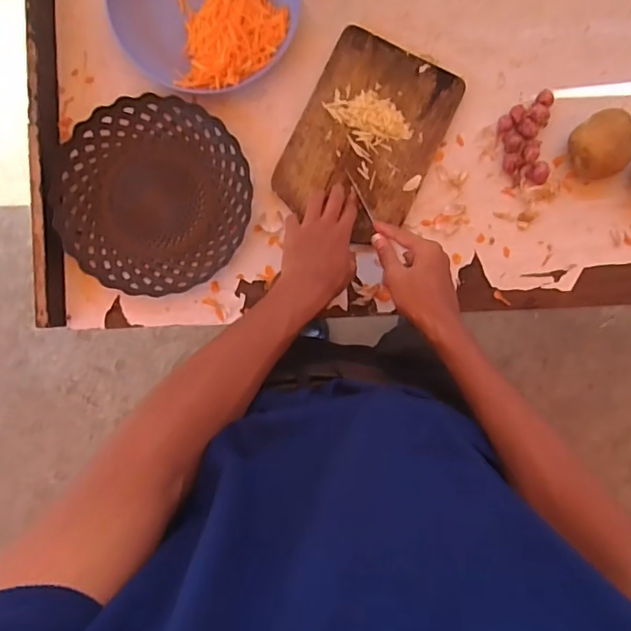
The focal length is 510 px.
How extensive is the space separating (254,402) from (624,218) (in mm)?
524

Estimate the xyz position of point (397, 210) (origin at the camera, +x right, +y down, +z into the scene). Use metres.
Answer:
(0.100, -0.128, 0.619)

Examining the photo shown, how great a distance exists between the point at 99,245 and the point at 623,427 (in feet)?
4.53

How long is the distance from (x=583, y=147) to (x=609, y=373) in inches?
38.52

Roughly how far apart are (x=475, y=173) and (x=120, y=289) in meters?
0.46

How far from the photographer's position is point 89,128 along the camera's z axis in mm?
611

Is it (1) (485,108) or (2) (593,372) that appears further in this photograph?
(2) (593,372)

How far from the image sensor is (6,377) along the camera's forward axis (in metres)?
1.38

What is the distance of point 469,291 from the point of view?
63.1 centimetres

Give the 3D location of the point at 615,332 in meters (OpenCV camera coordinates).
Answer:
(0.800, 0.044, 1.356)

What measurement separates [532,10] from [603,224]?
0.28 m

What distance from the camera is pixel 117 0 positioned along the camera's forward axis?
606 mm

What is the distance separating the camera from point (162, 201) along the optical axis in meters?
0.63

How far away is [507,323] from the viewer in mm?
1361

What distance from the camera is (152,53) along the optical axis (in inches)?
24.22

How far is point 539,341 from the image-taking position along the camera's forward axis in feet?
4.49

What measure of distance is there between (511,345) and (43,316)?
44.84 inches

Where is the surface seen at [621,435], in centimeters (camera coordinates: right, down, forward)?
(82.3, 32.2, 137.3)

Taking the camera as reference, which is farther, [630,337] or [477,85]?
[630,337]

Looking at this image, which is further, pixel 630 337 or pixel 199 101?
pixel 630 337

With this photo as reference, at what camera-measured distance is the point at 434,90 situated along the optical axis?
0.62m
